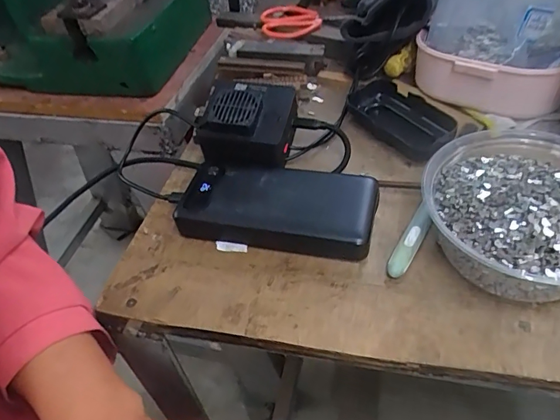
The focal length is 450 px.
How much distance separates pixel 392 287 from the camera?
32.3cm

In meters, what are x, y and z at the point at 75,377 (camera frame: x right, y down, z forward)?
(-0.121, 0.099, 0.267)

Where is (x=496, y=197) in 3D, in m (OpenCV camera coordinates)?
(0.141, -0.008, 0.294)

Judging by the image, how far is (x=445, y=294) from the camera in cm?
31.5

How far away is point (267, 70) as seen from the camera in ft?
1.74

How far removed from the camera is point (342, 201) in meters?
0.35

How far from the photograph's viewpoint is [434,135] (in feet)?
1.39

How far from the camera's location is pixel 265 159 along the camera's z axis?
15.32 inches

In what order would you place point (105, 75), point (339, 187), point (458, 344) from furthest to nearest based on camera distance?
point (105, 75), point (339, 187), point (458, 344)

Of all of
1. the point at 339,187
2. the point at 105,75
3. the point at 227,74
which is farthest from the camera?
the point at 105,75

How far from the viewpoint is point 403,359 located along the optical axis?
287mm

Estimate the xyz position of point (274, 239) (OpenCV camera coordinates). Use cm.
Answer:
(-0.4, 2.2, 34.8)

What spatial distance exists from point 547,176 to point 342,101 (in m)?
0.24

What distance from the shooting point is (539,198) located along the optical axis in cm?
29.0

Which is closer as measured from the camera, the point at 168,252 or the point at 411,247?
the point at 411,247

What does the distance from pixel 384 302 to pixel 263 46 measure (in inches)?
14.39

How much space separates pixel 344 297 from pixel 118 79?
0.45 m

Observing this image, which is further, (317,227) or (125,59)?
(125,59)

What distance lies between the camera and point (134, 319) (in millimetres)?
327

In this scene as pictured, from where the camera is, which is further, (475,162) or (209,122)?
(209,122)

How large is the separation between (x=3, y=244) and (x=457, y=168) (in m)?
0.31

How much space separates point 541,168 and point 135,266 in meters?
0.31

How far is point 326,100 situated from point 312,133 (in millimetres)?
93
